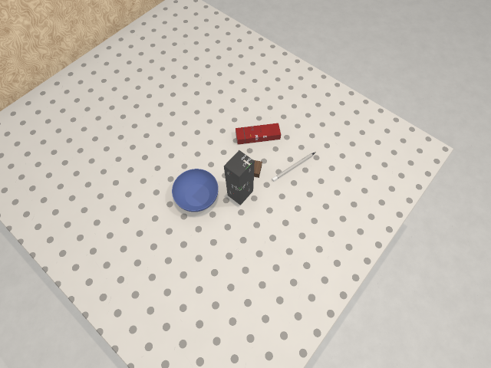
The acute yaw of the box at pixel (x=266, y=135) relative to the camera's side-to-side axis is 8°.
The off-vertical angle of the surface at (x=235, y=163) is 90°.
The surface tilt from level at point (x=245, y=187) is 90°.
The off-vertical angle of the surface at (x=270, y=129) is 90°.
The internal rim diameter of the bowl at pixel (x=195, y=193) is 3.9in.
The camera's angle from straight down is 26°.
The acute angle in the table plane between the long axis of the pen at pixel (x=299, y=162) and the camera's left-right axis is 35°.
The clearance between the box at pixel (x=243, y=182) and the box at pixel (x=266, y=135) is 4.0in.
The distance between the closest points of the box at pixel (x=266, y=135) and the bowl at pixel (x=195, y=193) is 4.5in.
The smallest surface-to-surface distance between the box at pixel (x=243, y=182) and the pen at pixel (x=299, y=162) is 2.1in.
